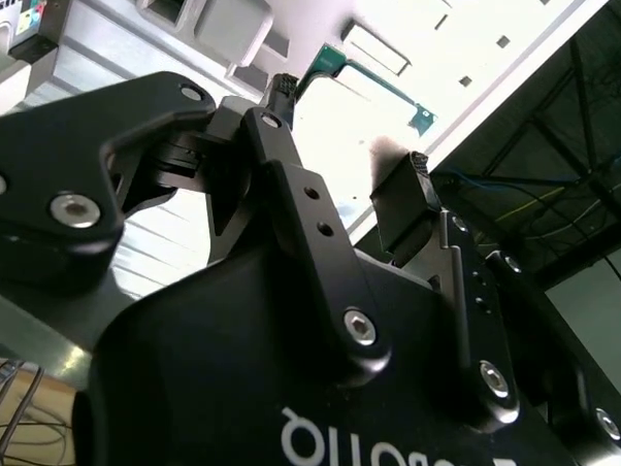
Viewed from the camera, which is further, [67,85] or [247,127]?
[67,85]

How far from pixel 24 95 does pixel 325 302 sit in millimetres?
328

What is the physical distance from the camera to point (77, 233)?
0.198 ft

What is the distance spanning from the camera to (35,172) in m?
0.064

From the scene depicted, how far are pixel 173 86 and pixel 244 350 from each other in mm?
73

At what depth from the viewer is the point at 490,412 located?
0.239 feet

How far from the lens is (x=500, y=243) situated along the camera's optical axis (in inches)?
62.02

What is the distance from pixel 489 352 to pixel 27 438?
1.368 meters

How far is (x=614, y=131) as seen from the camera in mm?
1285

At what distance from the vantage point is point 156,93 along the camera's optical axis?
9.8 cm

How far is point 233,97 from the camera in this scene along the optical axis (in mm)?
131

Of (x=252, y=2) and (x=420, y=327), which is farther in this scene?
(x=252, y=2)

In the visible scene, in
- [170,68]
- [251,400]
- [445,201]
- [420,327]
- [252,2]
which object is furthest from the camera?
[445,201]

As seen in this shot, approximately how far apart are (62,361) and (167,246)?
1.445 feet

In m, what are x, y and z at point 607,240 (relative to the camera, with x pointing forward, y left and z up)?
(1.178, -0.865, -0.023)

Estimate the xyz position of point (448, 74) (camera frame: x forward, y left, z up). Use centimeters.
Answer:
(34.5, -11.7, 13.5)

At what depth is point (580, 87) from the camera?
102.8 centimetres

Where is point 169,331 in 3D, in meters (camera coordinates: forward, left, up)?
(0.061, 0.021, -0.015)

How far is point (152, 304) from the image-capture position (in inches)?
2.50

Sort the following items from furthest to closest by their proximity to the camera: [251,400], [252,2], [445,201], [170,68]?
[445,201] → [170,68] → [252,2] → [251,400]

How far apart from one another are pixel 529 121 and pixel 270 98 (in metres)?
1.320

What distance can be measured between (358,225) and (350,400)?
15.43 inches

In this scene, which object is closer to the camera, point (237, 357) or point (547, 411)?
point (237, 357)
